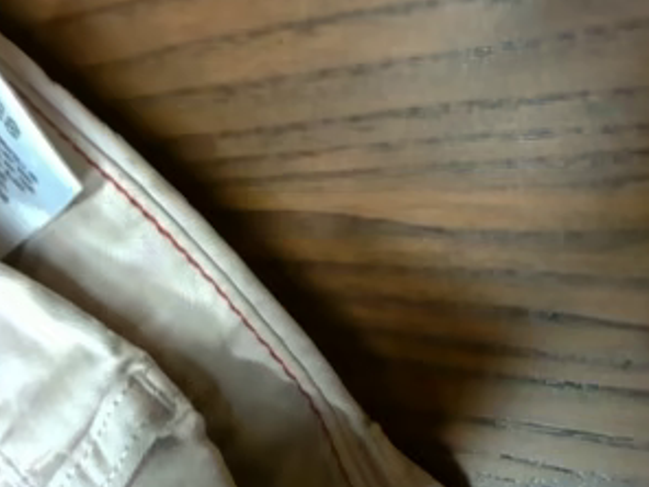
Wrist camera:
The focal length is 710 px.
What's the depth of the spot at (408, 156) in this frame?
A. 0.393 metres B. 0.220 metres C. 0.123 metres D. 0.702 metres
C.
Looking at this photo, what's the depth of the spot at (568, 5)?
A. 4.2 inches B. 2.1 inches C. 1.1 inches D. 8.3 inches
A.
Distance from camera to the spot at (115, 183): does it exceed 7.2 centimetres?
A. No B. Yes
B.
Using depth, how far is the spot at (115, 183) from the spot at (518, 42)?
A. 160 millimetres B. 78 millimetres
B.
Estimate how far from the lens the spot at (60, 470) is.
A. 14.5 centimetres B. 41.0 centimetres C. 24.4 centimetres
A.
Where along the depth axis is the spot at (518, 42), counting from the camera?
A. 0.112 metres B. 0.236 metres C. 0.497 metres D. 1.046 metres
A.
